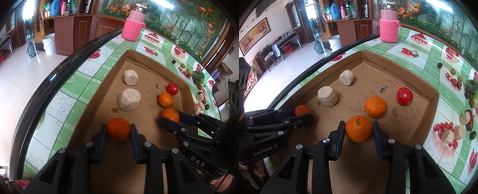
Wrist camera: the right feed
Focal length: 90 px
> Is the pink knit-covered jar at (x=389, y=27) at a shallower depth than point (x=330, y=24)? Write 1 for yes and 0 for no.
1
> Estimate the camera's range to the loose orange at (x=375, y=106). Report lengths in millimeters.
126 mm
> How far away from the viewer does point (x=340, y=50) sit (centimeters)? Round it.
27 cm
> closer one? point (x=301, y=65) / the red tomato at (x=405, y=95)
the red tomato at (x=405, y=95)
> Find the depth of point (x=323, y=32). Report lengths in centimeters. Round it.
162 cm
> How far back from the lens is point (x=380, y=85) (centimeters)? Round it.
18 cm
